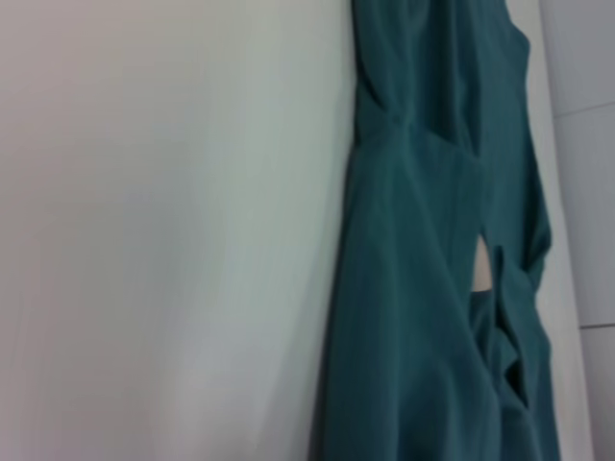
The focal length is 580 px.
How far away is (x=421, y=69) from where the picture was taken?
37.5cm

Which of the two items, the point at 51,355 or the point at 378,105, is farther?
the point at 378,105

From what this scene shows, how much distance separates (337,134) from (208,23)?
0.284 ft

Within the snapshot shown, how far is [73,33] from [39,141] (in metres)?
0.03

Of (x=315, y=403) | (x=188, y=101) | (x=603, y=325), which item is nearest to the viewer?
(x=188, y=101)

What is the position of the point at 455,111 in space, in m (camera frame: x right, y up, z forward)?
(0.096, 0.077, 0.369)

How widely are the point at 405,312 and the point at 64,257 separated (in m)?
0.17

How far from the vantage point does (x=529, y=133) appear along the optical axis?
0.70m

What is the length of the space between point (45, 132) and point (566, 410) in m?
0.68

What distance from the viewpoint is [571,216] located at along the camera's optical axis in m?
0.98

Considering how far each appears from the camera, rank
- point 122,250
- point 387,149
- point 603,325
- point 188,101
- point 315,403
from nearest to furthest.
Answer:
1. point 122,250
2. point 188,101
3. point 315,403
4. point 387,149
5. point 603,325

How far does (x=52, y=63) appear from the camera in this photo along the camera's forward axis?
0.428 feet

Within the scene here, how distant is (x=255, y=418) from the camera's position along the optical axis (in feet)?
0.57

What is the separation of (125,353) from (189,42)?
93 millimetres

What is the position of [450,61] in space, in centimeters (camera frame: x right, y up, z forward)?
(9.8, 11.4, 38.8)

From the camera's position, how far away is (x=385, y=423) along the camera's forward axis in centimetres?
22.0

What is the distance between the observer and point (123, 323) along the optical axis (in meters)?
0.14

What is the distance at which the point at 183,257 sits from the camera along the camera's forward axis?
0.16 meters

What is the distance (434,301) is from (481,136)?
0.22m

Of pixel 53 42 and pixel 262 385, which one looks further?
pixel 262 385

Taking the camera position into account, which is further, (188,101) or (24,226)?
(188,101)

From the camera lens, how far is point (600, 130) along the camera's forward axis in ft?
3.29

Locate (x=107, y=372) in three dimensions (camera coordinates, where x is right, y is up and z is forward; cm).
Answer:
(-4.3, -3.0, 13.0)
